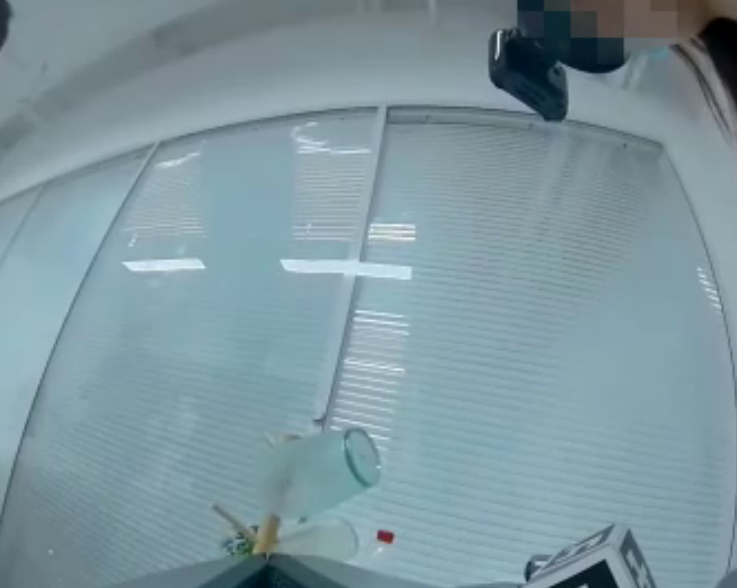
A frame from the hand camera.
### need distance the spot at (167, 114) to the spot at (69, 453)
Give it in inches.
Just about 70.5 in.

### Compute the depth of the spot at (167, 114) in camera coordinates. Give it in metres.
Roughly 1.622 m.

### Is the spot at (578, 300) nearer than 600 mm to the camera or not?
no

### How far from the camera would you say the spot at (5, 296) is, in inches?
45.0 in or so.

